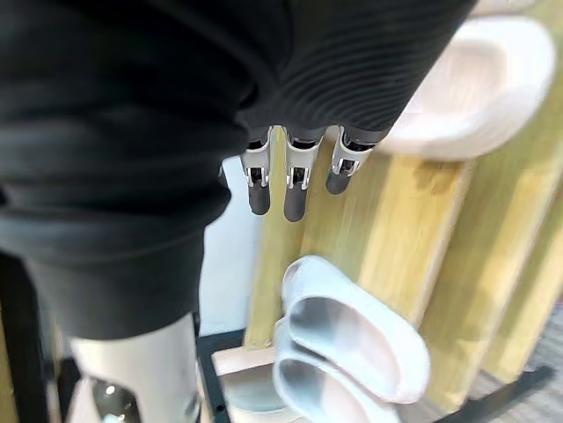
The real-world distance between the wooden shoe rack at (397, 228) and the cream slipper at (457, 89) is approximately 0.125 meters.
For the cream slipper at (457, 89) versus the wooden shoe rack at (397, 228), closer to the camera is the cream slipper.
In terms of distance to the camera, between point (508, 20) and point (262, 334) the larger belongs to point (262, 334).
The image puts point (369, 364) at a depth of 0.267 meters.
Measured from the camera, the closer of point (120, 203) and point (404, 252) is point (120, 203).
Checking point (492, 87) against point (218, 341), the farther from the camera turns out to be point (218, 341).
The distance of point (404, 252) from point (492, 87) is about 0.143 meters.
